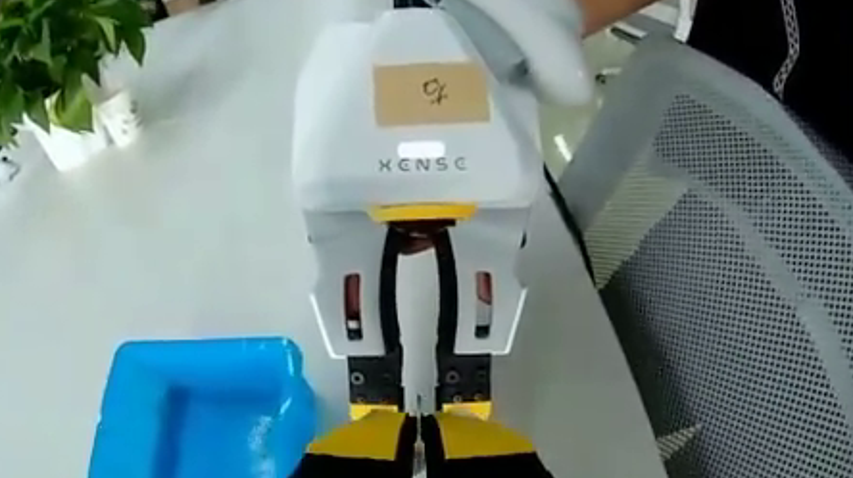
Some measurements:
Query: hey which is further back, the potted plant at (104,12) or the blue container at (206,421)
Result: The potted plant
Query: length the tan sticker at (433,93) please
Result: Approximately 2.5 cm
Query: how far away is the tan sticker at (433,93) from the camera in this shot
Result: Approximately 8.6 cm
